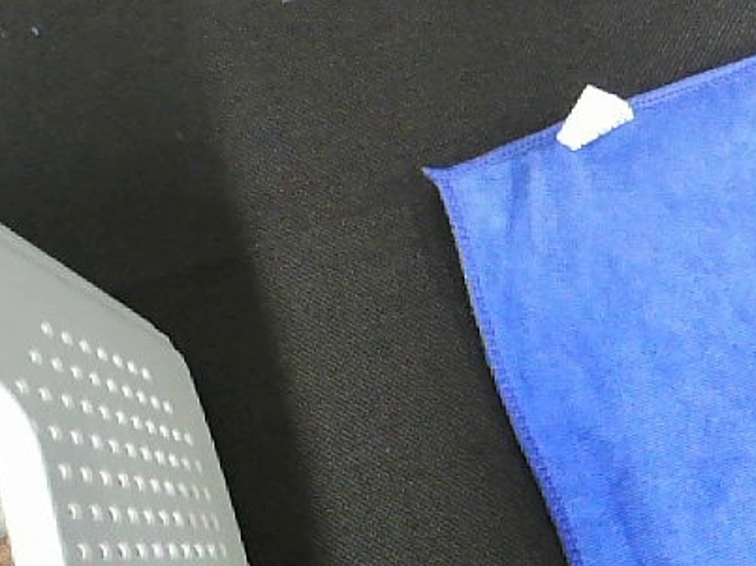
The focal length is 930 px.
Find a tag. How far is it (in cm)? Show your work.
Position in the image: (598, 119)
Opposite edges: (580, 148), (613, 94)
Size in pixels = sqrt((613 - 580)^2 + (148 - 94)^2) = 63 px
Physical size: about 2.5 cm
Distance = focal length * physical size / size in pixels = 930 * 2.5 / 63 = 36.9 cm
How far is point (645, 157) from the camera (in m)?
0.365
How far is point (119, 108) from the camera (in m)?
0.390
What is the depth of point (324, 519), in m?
0.356
